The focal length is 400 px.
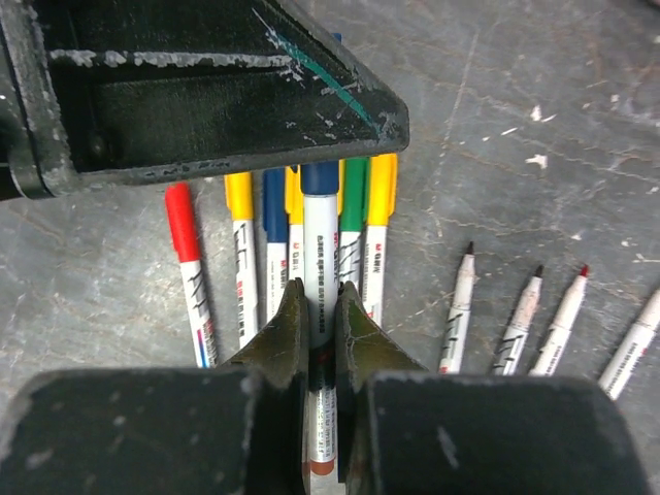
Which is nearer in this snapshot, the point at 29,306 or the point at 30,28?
the point at 30,28

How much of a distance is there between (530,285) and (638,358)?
0.067 m

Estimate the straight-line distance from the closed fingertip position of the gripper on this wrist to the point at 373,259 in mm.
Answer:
64

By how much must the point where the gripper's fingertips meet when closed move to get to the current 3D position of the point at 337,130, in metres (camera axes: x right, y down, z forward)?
(0.004, -0.046, -0.050)

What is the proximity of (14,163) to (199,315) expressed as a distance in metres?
0.152

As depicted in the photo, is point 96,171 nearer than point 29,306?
Yes

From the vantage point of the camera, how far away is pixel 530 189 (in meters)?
0.215

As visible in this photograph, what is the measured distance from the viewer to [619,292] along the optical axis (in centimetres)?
21.6

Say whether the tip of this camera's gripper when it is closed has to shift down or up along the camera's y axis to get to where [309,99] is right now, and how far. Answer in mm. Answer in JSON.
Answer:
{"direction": "up", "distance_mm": 52}

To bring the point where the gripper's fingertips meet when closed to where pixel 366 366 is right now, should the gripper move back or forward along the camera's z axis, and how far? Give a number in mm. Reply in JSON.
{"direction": "back", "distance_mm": 74}

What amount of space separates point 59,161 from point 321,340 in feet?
0.203

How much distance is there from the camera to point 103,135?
8.0cm

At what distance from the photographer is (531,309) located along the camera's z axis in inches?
8.19

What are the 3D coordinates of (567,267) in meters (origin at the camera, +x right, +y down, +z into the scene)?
(0.128, 0.010, 0.216)

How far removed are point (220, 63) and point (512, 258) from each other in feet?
0.604

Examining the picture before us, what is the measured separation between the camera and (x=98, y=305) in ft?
0.729

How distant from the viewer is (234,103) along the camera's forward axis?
0.090m

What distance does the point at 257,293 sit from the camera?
0.718 feet

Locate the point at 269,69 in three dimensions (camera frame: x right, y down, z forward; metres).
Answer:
(-0.014, -0.041, 0.091)

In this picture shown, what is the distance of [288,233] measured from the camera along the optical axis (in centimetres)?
21.3

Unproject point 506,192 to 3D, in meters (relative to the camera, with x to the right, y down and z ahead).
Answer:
(0.095, -0.030, 0.215)

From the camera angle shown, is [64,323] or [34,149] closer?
[34,149]

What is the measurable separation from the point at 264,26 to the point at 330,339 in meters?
0.072

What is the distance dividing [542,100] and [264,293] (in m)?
0.182

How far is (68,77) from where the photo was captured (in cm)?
7.2
